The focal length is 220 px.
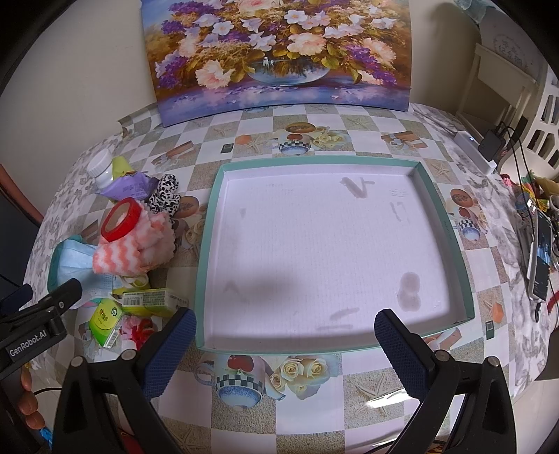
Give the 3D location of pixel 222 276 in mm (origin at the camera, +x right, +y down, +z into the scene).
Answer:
(-68, 33, 230)

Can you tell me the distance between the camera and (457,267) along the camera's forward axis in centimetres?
19.2

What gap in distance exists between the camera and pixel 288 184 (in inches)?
11.01

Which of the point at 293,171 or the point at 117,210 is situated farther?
the point at 293,171

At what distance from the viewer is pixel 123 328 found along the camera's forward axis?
0.601ft

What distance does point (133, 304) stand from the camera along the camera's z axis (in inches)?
6.81

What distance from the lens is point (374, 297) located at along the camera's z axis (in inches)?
8.10

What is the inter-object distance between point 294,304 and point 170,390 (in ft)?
0.569

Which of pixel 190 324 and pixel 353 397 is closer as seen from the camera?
pixel 190 324

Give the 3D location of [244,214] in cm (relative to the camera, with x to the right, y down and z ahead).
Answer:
(-4.8, -3.9, 26.3)

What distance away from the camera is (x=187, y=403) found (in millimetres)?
167

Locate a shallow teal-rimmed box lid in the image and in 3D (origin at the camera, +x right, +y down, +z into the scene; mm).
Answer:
(206, 244), at (-85, -1, 227)

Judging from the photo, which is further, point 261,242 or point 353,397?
point 261,242

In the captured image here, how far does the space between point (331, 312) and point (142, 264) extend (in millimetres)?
203

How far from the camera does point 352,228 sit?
243 millimetres

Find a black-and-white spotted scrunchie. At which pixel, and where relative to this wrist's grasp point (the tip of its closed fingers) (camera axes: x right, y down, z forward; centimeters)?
(164, 194), offset (-15.4, -10.3, 11.1)

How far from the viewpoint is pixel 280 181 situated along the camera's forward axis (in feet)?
0.928

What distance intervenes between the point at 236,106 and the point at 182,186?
0.236 m

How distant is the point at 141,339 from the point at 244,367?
12.1 centimetres

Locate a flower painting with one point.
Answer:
(280,52)
